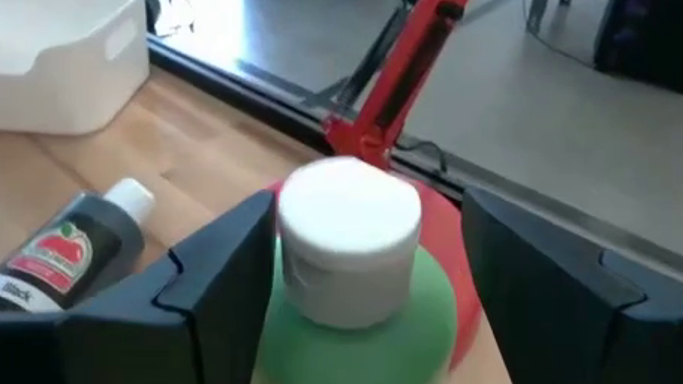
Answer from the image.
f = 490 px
What planar move lines the claw up with the bottle @ column 78, row 255, no forward motion?
A) 133 millimeters to the left, then 82 millimeters up
B) 133 millimeters to the right, then 82 millimeters up
C) 133 millimeters to the left, then 82 millimeters down
D) 133 millimeters to the right, then 82 millimeters down
C
Is the white cap @ column 129, row 195 left or right of the robot hand?
A) right
B) left
B
How far is the bottle @ column 78, row 255 from where the picture was taken?
A) 497 millimeters
B) 108 millimeters
C) 231 millimeters
C
how far is the white cap @ column 129, row 195 in front of gripper along the direction its pointing
A) 83 millimeters
B) 150 millimeters
C) 46 millimeters
D) 25 millimeters
B
